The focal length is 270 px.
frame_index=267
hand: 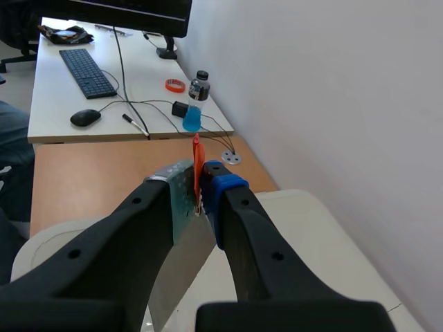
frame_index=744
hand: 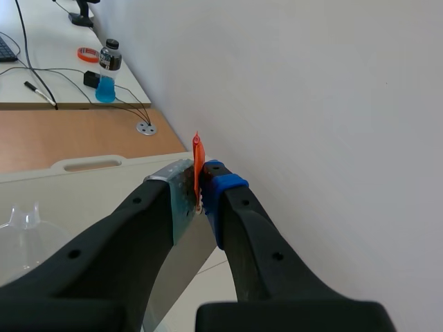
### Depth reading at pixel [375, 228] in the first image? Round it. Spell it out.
Sixty-two centimetres

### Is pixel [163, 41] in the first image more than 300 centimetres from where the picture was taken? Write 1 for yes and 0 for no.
0

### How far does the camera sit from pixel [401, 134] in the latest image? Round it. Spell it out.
Forty-seven centimetres

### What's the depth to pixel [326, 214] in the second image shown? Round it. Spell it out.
Sixty centimetres

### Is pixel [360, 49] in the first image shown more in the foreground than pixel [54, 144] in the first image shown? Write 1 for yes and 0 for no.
1

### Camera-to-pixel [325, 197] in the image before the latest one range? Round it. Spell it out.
Seventy-four centimetres

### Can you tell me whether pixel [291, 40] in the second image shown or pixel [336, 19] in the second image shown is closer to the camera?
Pixel [336, 19] in the second image shown

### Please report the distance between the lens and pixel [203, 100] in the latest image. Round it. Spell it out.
Eighty-eight centimetres

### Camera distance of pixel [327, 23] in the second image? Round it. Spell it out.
Fifty-three centimetres

